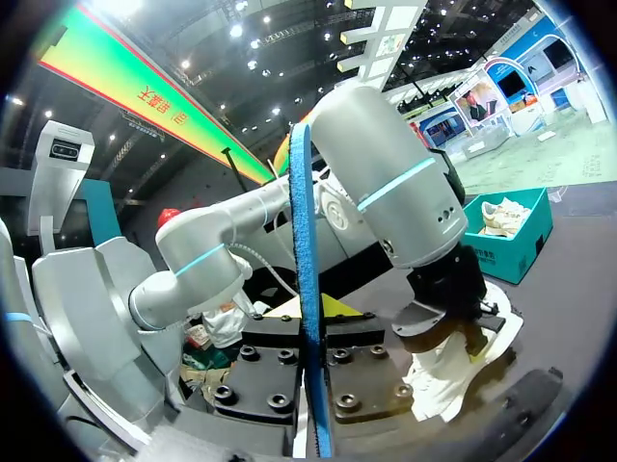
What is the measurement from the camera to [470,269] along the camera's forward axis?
0.156 meters

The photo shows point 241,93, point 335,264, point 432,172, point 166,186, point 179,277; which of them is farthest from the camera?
point 166,186

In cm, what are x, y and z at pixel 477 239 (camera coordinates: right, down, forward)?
(46.2, 5.0, 43.4)

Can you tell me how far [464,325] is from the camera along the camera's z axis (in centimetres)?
14.9

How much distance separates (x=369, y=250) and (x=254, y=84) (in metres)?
5.332

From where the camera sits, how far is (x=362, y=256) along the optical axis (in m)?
2.662

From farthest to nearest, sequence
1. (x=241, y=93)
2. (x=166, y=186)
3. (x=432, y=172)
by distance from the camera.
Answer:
(x=166, y=186)
(x=241, y=93)
(x=432, y=172)

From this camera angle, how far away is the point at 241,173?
6.350 m

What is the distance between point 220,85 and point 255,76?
39.73 inches

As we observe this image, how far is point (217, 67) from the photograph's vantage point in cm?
354.9

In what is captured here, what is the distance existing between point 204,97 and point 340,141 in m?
5.995

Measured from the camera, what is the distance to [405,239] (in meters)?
0.164

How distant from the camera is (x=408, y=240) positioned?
0.163m

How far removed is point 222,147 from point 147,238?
4.103m

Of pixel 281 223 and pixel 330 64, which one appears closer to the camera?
pixel 281 223

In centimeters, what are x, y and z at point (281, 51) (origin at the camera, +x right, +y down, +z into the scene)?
(-82.9, -443.4, 390.0)

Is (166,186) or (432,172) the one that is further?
(166,186)

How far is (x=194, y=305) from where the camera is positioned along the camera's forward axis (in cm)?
31.2

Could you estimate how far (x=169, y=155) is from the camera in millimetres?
5007

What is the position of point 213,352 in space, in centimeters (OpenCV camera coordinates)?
(-115.9, 153.5, 181.3)

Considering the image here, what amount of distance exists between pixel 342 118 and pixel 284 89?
21.811 feet

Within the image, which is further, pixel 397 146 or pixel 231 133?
pixel 231 133

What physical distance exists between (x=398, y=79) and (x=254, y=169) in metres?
6.614
